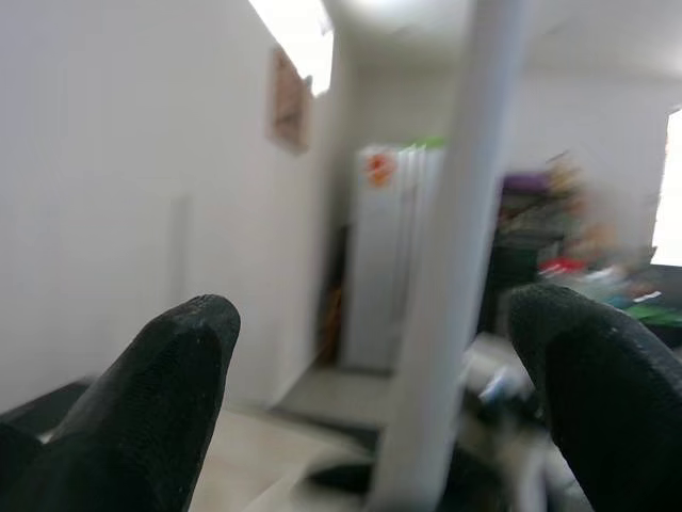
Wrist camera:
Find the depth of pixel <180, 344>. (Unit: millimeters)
Close to 73 millimeters.

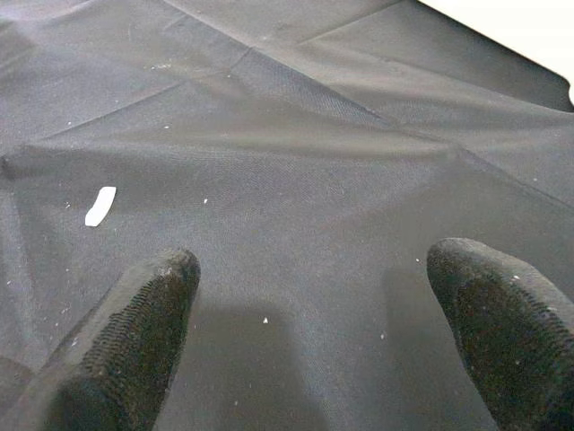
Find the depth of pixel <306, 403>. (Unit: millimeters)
Close to 113 millimeters.

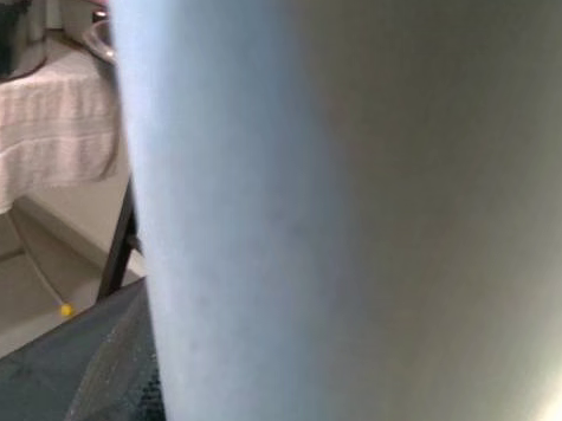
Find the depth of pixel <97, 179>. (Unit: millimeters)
Close to 814 millimeters.

